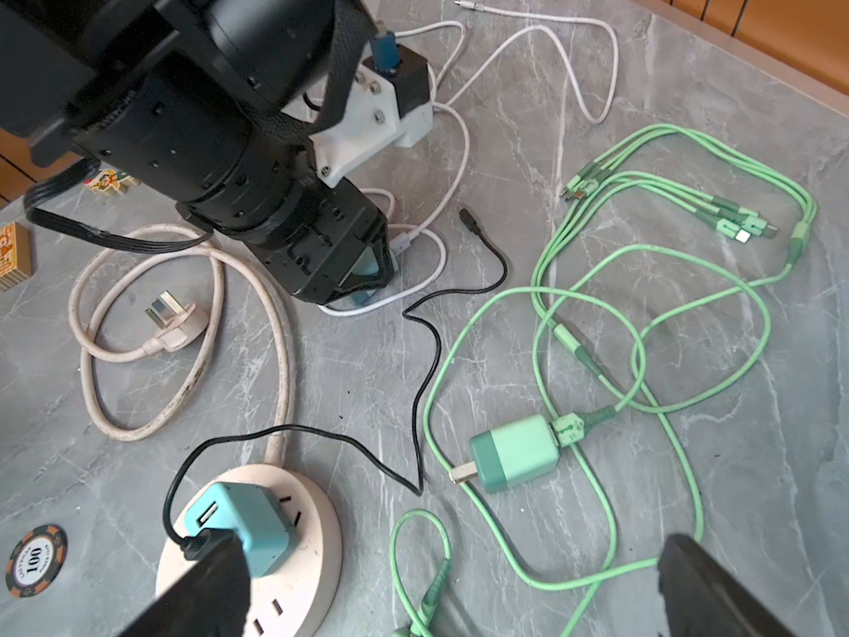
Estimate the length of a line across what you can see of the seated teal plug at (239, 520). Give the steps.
Physical size ≈ 5.3 cm
Edge pixels: (202, 494), (288, 554)
Size in pixels = √((288 − 202)² + (554 − 494)²) = 105 px
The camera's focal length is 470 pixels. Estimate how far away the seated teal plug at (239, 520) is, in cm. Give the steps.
Distance from the camera = focal length × physical size / size in pixels = 470 × 5.3 / 105 = 23.7 cm
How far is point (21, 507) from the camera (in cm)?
33.0
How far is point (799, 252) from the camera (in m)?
0.300
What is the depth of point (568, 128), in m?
0.404
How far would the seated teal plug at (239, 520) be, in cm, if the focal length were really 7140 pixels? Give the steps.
Distance from the camera = focal length × physical size / size in pixels = 7140 × 5.3 / 105 = 360.4 cm
